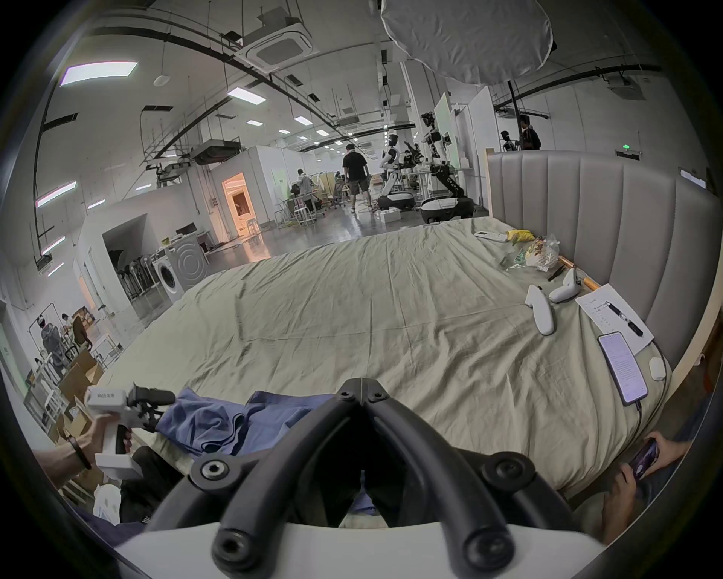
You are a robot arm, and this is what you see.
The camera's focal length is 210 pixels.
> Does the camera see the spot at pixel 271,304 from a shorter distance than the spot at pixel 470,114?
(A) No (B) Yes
B
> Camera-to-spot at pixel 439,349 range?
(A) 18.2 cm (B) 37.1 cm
B
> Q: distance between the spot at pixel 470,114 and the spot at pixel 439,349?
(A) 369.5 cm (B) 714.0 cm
A
